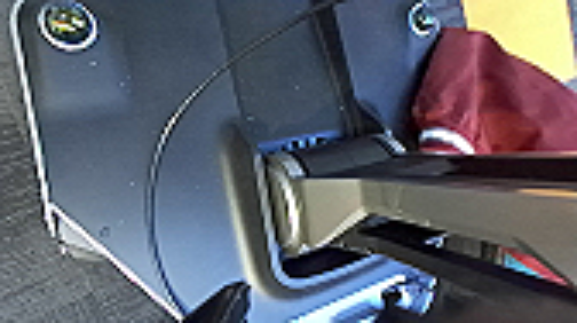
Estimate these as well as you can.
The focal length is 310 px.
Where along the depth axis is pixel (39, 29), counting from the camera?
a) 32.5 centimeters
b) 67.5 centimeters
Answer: a
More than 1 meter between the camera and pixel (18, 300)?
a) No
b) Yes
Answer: a
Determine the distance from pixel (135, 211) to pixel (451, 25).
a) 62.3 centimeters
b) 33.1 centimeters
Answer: a
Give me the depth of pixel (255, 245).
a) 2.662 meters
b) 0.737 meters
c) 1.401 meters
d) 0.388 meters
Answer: d
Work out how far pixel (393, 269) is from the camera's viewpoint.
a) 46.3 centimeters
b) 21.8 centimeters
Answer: a
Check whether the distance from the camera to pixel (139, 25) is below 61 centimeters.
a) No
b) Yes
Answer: b
